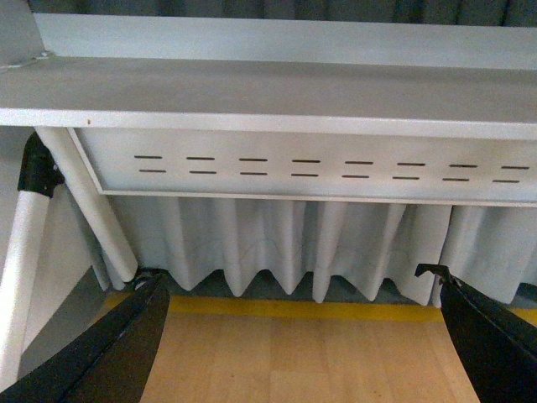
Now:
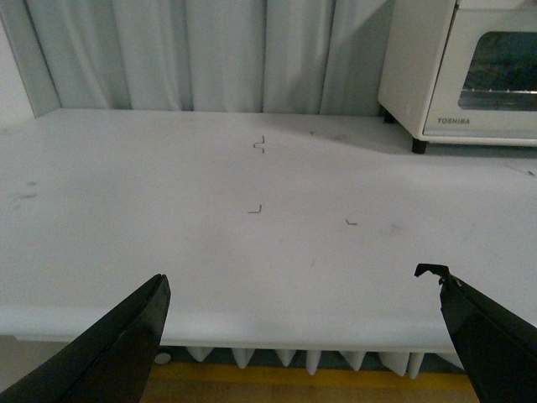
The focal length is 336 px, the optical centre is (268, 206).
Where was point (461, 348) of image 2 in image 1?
on the gripper
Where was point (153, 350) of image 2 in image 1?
on the gripper
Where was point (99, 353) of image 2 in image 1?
on the gripper
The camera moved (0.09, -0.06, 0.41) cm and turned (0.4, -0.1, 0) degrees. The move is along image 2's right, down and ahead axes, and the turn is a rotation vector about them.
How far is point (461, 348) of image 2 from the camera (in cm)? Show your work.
Same point in image 1: it moves with the camera, so can't triangulate
Depth ≈ 8.8 cm
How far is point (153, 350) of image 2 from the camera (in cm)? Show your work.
Same point in image 1: it moves with the camera, so can't triangulate
Depth ≈ 8.9 cm
